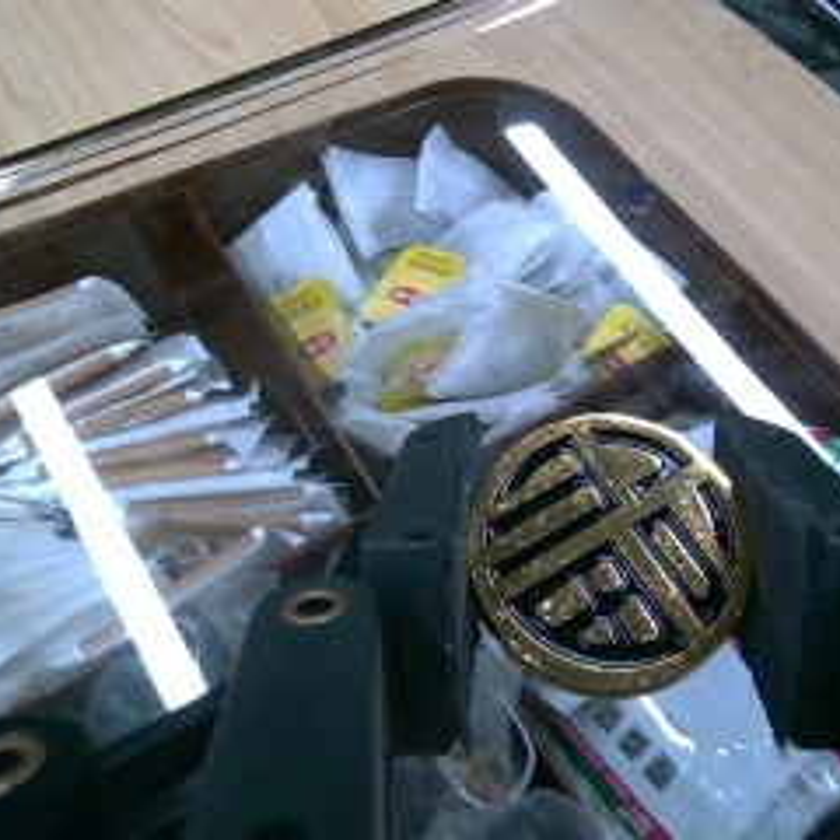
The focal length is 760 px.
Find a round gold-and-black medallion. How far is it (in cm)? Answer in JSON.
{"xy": [610, 554], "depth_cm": 9.0}
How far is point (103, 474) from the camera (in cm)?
19.9
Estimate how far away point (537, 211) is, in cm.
25.4
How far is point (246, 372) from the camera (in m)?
0.234
